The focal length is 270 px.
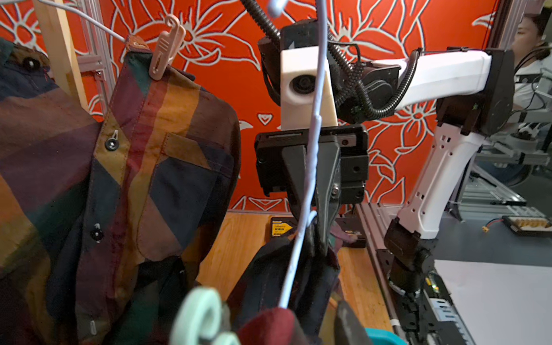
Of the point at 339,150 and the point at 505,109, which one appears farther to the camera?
the point at 505,109

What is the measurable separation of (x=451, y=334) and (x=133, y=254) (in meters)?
0.55

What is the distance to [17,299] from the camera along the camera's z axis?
30.6 centimetres

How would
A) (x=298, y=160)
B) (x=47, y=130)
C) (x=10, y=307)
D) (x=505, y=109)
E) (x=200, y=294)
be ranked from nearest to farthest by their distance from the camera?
(x=200, y=294) → (x=298, y=160) → (x=47, y=130) → (x=10, y=307) → (x=505, y=109)

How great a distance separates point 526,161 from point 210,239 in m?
1.40

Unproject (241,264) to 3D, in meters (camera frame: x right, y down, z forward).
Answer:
(-0.078, 0.199, 0.634)

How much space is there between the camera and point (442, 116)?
0.45 meters

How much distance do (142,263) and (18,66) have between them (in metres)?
0.21

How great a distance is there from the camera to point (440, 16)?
62.9 centimetres

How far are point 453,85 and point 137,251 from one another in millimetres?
430

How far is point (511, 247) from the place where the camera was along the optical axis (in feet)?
2.26

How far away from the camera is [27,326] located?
0.32 metres

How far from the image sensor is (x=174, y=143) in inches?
11.36

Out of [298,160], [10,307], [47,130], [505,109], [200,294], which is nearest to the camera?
[200,294]

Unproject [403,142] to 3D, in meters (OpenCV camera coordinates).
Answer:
(0.374, -0.085, 0.767)

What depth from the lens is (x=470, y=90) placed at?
370 mm

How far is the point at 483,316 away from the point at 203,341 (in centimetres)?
65.9

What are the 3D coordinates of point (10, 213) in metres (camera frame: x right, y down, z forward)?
(-0.240, 0.034, 0.251)

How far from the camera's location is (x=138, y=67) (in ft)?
0.91

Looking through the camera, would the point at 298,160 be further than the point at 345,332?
Yes

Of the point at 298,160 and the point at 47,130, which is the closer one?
the point at 298,160

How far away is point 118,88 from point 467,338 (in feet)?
2.15

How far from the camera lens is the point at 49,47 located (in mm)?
294
